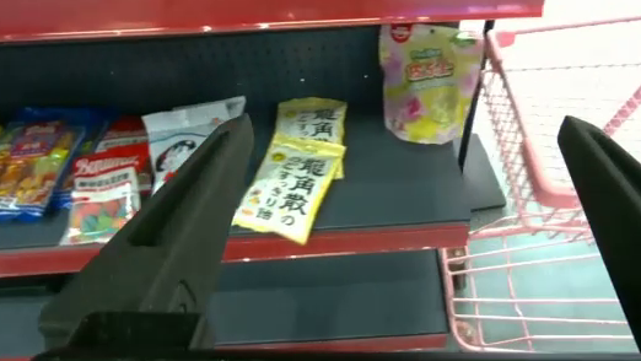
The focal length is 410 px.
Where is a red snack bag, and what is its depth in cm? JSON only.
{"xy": [106, 193], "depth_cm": 65.1}
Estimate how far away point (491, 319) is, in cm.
95.4
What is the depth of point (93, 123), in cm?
76.0
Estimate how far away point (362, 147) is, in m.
0.741
